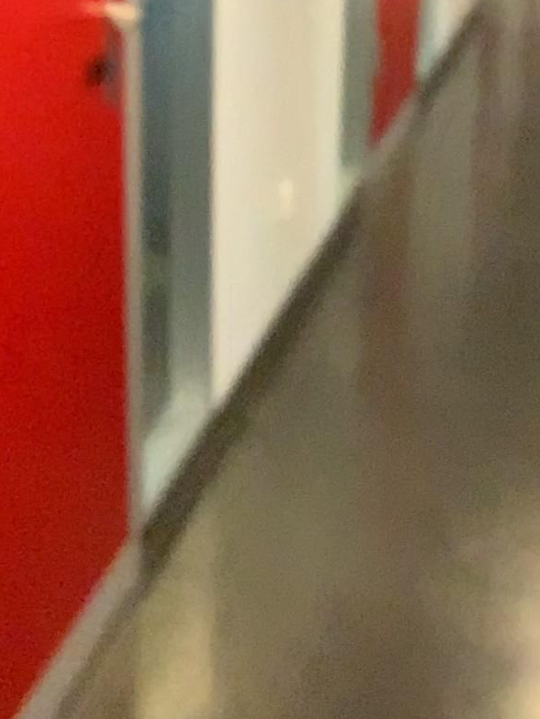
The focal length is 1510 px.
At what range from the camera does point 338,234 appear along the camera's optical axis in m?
4.13

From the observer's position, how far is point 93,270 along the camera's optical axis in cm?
233

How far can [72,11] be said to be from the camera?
2.10 meters

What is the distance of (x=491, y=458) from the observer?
3173 mm

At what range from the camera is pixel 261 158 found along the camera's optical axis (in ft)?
11.1

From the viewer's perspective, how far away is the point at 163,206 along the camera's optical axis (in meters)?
2.87

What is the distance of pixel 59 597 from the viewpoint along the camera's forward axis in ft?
7.72

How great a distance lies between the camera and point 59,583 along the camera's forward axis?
92.5 inches

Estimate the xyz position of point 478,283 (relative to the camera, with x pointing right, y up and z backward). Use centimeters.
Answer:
(53, 20, -391)

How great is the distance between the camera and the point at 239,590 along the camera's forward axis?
2732 mm
